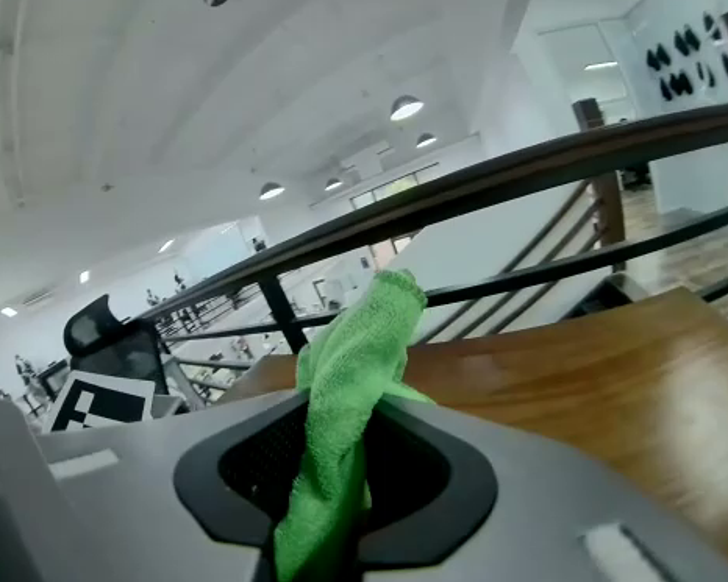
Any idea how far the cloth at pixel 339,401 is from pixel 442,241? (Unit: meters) 2.00 m
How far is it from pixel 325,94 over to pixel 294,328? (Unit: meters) 4.62 m
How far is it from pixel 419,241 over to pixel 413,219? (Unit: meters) 1.61 m
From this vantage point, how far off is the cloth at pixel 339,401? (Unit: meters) 0.09 m
